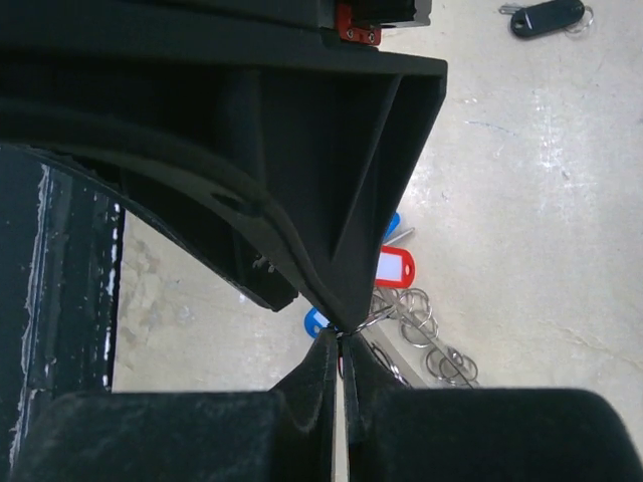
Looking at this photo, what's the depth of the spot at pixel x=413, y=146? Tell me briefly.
Roughly 11.5 cm from the viewpoint.
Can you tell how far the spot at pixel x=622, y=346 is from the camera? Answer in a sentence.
It's roughly 24.5 cm from the lens.
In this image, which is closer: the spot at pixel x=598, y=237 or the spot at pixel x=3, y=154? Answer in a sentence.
It looks like the spot at pixel x=598, y=237 is nearer.
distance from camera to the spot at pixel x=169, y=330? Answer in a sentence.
I'd say 31.2 cm.
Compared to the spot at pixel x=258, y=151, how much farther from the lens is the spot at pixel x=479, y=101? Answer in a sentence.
My estimate is 22.7 cm.
